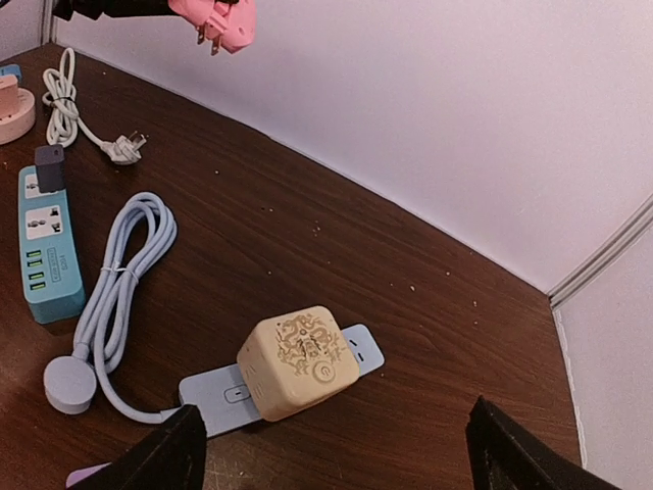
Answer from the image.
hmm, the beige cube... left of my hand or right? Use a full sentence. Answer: With respect to the fingers, the beige cube is located on the left.
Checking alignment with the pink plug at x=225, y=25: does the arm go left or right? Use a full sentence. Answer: With respect to the fingers, the pink plug at x=225, y=25 is located on the left.
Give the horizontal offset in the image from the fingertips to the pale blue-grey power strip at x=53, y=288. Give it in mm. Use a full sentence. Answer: With respect to the gripper tips, the lateral displacement of the pale blue-grey power strip at x=53, y=288 is 206 mm left.
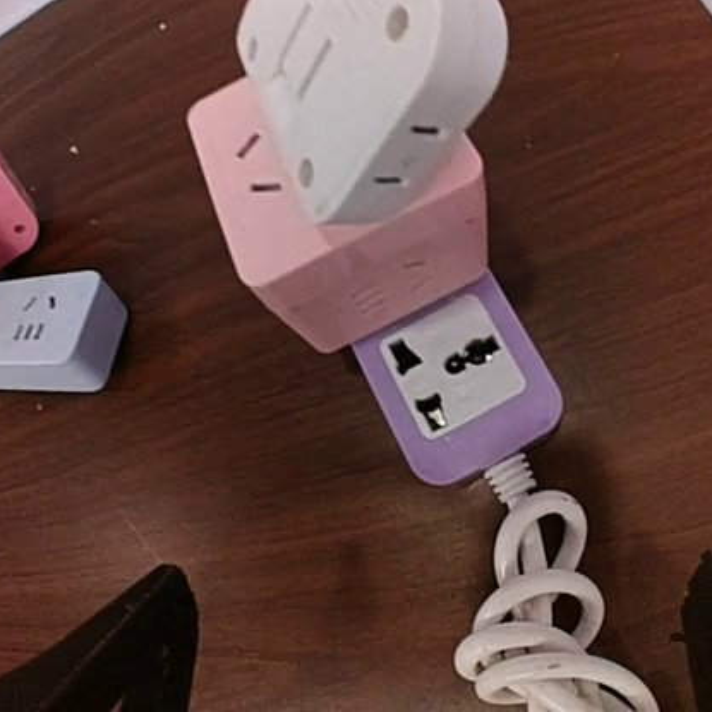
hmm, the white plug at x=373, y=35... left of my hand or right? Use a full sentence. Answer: With respect to the fingers, the white plug at x=373, y=35 is located on the left.
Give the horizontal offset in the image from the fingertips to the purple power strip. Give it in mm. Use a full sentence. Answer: With respect to the gripper tips, the lateral displacement of the purple power strip is 8 mm right.
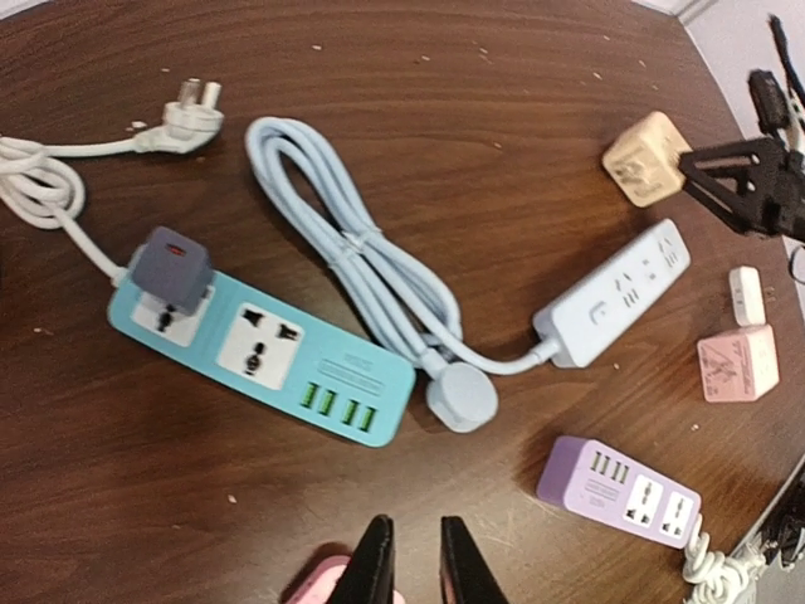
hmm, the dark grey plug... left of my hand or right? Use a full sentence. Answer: With respect to the fingers, the dark grey plug is located on the left.
